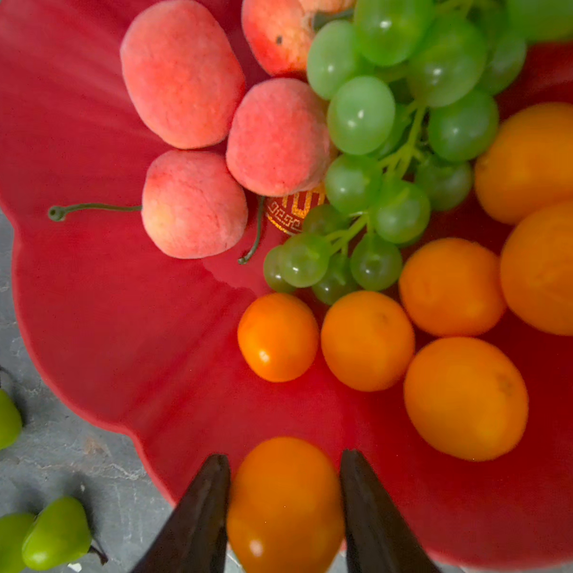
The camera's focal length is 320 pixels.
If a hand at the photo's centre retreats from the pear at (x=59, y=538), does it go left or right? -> Right
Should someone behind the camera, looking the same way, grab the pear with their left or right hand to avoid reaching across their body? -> Left
